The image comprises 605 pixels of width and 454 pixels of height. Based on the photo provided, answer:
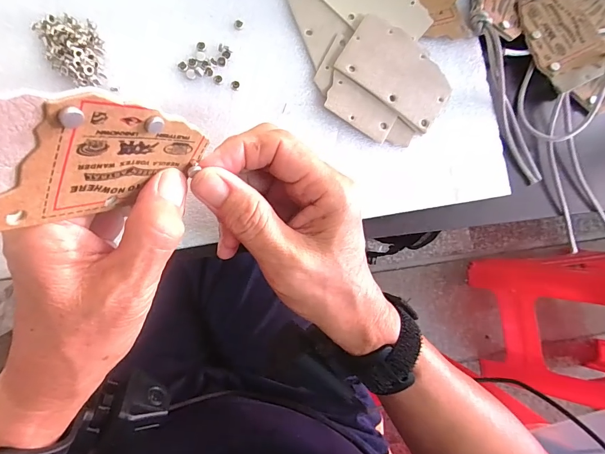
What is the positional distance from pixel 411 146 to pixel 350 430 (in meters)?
0.298

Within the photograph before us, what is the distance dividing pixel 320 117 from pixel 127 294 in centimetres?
17.9

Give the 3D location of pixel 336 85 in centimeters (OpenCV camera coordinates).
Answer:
(2.4, -10.2, 25.7)

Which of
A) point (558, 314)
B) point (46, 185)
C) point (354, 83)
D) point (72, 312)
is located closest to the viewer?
point (46, 185)

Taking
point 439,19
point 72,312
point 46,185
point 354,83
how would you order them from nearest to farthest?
point 46,185
point 72,312
point 354,83
point 439,19

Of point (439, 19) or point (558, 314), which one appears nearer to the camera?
point (439, 19)

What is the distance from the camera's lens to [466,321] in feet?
3.678

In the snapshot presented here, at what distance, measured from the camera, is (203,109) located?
0.798 feet

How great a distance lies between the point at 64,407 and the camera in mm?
158

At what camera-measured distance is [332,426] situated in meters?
0.367

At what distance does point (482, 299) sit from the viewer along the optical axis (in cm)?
111.1

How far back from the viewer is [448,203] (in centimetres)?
28.3

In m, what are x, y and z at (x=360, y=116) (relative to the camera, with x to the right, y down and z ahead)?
(0.041, -0.080, 0.260)

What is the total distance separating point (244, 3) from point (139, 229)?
20.2 centimetres

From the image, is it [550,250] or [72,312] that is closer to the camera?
[72,312]

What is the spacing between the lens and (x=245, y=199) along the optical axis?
0.547ft

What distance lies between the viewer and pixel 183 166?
164mm

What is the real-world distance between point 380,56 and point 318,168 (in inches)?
5.44

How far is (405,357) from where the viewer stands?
212mm

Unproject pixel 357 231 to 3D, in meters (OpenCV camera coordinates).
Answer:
(0.028, 0.002, 0.186)

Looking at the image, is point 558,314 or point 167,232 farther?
point 558,314

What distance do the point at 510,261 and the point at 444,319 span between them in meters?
0.247

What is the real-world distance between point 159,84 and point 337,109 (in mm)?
124
